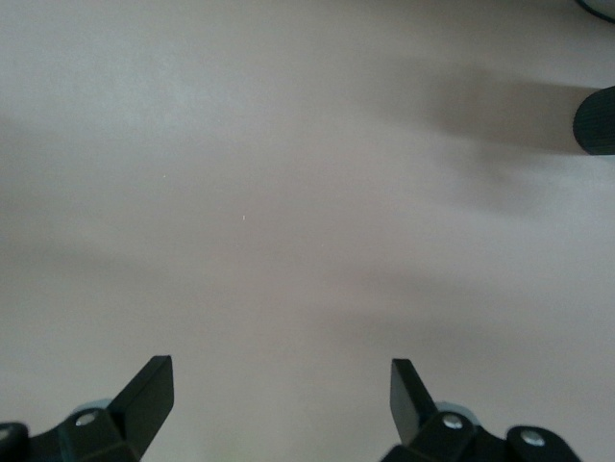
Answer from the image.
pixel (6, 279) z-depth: 0.568 meters.
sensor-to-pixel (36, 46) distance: 0.513 meters.
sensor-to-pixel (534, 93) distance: 0.538 meters.
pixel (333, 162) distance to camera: 0.549 meters.
